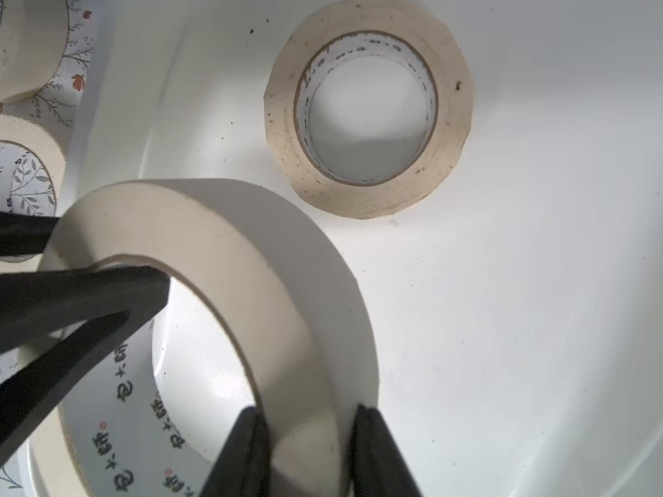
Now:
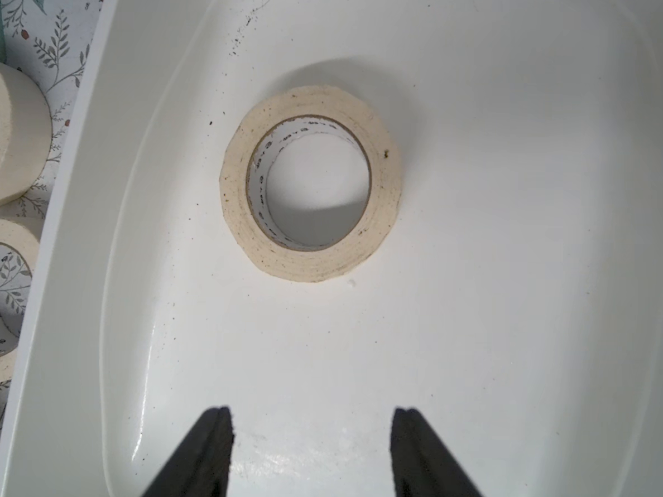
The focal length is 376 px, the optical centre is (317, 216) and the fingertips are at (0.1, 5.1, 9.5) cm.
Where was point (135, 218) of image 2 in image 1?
[167, 132]
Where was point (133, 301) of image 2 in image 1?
[160, 221]
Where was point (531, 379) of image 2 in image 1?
[566, 336]
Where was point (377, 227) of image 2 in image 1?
[437, 167]
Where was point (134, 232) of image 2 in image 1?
[165, 146]
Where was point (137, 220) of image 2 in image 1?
[169, 134]
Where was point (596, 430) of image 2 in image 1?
[627, 392]
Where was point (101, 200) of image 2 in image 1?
[134, 106]
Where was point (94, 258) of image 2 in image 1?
[124, 171]
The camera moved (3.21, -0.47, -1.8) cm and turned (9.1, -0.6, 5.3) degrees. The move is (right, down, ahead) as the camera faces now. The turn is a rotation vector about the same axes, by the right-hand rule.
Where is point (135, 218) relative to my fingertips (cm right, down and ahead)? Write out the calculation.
In image 1: (167, 132)
Lens distortion: small
With the camera's turn undone = (167, 132) rotated by (-9.1, 0.6, -5.3) degrees = (170, 207)
Shift in x = 170 − 135 = 35 px
Pixels from centre = 170 − 317 = -147 px
Depth = (focal length × move right − pixels from centre × move ahead) / shift = (376 × 3.21 − (-147) × (-1.8)) / 35 = (1206.96 − 264.6) / 35 = 942.36 / 35 = 26.9 cm
Right of the camera = (x − centre x) × depth / focal length = (135 − 317) × 26.9 / 376 = -13.0 cm
Down from the camera = (y − centre y) × depth / focal length = (218 − 216) × 26.9 / 376 = 0.1 cm
From the fingertips = (right, down, depth) − fingertips = (-13.0, 0.1, 26.9) − (0.1, 5.1, 9.5) = (-13.1, -5.0, 17.4) cm
If I closed now, would that point be between the fingertips? no
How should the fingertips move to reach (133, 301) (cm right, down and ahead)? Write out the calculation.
In image 1: (160, 221)
Lens distortion: small
With the camera's turn undone = (160, 221) rotated by (-9.1, 0.6, -5.3) degrees = (166, 296)
Shift in x = 166 − 133 = 33 px
Pixels from centre = 166 − 317 = -151 px
Depth = (focal length × move right − pixels from centre × move ahead) / shift = (376 × 3.21 − (-151) × (-1.8)) / 33 = (1206.96 − 271.8) / 33 = 935.16 / 33 = 28.3 cm
Right of the camera ≈ -13.9 cm
Down from the camera ≈ 6.0 cm
From the fingertips = (right, down, depth) − fingertips = (-13.9, 6.0, 28.3) − (0.1, 5.1, 9.5) = (-14.0, 0.9, 18.8) cm
If I closed now, would that point be between the fingertips? no
